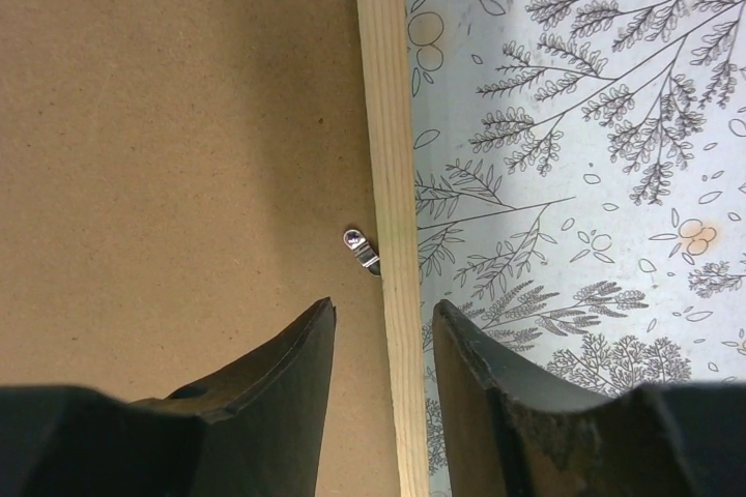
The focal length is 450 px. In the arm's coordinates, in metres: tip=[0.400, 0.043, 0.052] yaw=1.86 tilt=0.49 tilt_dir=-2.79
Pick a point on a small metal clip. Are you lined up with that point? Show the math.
Small metal clip: pixel (353, 238)
Spot straight below the gripper: (385, 267)
Offset right in the image ≈ -0.013 m
Offset up in the image ≈ 0.010 m
Image right, in the arm's axes = (cos(yaw), sin(yaw)) = (cos(1.86), sin(1.86)) = (-0.285, 0.958)
Image up, in the arm's axes = (-sin(yaw), cos(yaw)) = (-0.958, -0.285)
Move = offset right × image right + offset up × image up = -0.013 × (-0.285, 0.958) + 0.010 × (-0.958, -0.285) = (-0.006, -0.015) m
New position = tip + move = (0.400, 0.043) + (-0.006, -0.015) = (0.394, 0.028) m
Length of the move = √((-0.006)² + (-0.015)²) = 0.016 m
Lined up (within 0.02 m)? 0.016 < 0.02, so yes
